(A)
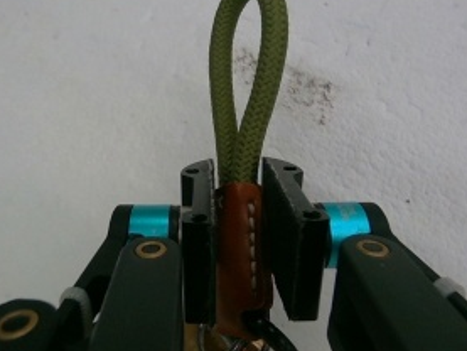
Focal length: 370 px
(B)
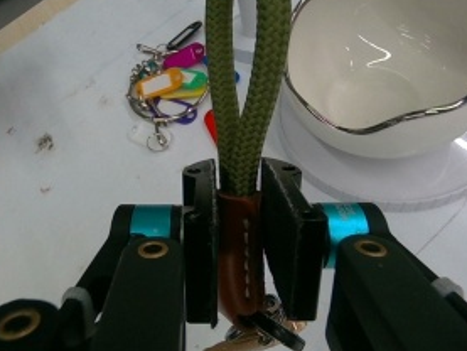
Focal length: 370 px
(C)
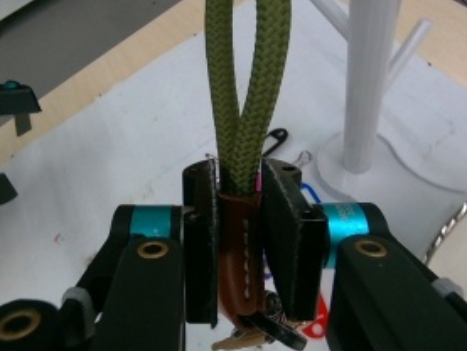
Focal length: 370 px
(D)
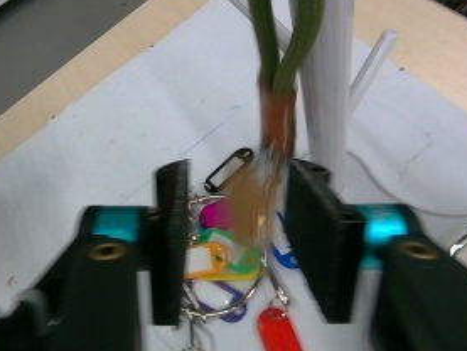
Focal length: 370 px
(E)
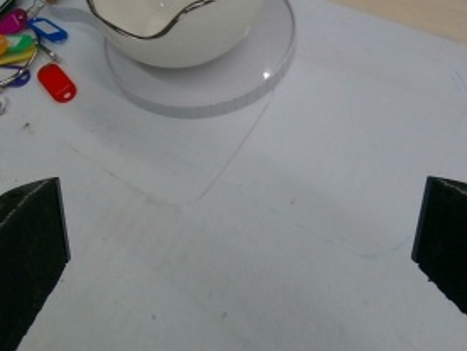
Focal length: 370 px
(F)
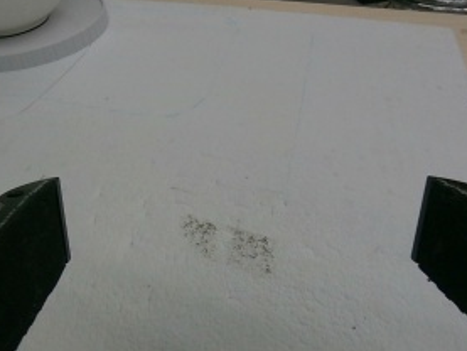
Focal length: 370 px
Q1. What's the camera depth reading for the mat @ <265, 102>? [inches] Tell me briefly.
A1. Close to 10.9 inches.

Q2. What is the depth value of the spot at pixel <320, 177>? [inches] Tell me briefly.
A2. About 8.9 inches.

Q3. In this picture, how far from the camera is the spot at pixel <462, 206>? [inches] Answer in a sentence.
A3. I'd say 3.3 inches.

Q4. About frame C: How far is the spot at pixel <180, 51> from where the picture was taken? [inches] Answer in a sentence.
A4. I'd say 16.0 inches.

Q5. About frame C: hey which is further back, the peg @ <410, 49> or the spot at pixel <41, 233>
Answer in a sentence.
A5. The spot at pixel <41, 233>, it's more distant.

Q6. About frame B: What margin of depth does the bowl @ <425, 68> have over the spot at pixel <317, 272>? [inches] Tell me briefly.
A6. 7.6 inches more distance.

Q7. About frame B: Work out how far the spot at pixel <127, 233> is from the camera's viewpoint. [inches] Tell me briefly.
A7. Somewhere near 3.2 inches.

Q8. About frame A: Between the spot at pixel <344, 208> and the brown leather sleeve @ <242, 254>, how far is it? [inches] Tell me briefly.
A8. Best guess: 1.1 inches.

